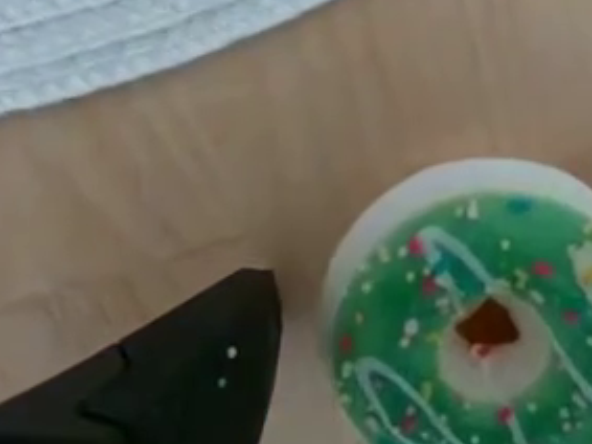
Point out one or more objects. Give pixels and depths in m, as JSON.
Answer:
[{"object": "tiny green-frosted donut", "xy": [492, 327], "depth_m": 0.091}]

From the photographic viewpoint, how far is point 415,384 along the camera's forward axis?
0.09m

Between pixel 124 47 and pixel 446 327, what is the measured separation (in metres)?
0.06

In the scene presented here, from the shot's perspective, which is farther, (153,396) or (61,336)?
(61,336)

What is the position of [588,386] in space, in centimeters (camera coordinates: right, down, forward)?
(3.9, 2.2, 8.6)

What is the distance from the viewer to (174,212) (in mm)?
105

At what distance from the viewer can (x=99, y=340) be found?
0.365 ft

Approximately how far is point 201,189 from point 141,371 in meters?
0.04

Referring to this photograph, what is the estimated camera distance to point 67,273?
10.8 cm

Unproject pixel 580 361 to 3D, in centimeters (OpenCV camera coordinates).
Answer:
(3.7, 1.8, 8.5)

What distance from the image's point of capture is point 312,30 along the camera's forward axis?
0.310ft

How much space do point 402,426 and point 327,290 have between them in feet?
0.07

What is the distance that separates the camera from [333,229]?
104 millimetres

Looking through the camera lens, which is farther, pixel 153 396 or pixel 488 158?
pixel 488 158

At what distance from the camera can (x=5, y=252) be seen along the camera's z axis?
0.11 meters

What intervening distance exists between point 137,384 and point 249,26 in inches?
1.99

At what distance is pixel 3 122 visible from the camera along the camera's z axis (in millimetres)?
101
